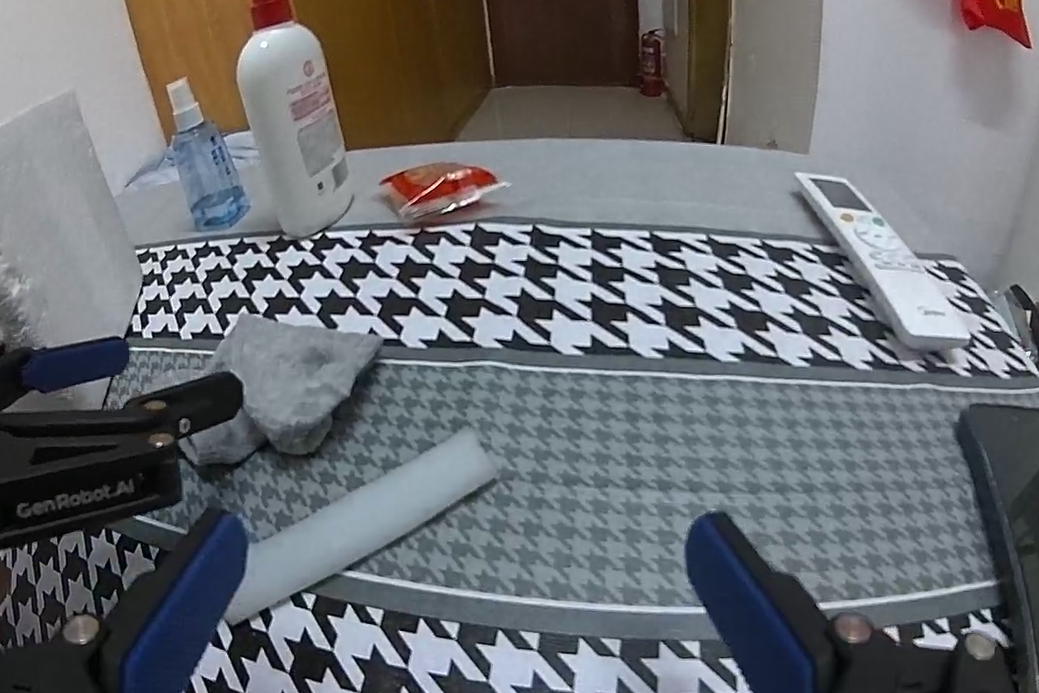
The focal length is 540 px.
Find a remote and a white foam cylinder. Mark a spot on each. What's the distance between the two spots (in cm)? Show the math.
Remote: at (907, 297), depth ≈ 20.5 cm
White foam cylinder: at (413, 493), depth ≈ 17.4 cm
Gap across the image ≈ 25.9 cm
Depth gap = 20.5 - 17.4 = 3.1 cm
Distance = √(gap across the image² + depth gap²) = √(25.9² + 3.1²) = 26.1 cm
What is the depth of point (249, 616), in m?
0.15
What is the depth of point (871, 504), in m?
0.15
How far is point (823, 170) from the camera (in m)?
0.36
